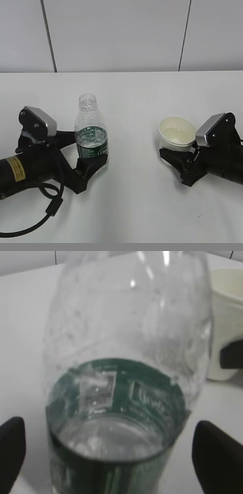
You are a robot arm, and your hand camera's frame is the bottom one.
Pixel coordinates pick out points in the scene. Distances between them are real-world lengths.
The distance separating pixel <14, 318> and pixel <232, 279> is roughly 10.1 in.
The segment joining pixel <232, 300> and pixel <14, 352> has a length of 8.4 in.
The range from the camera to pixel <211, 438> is 4.1 in.
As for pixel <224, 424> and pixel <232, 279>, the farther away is pixel <232, 279>.
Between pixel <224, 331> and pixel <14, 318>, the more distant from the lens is pixel <14, 318>.
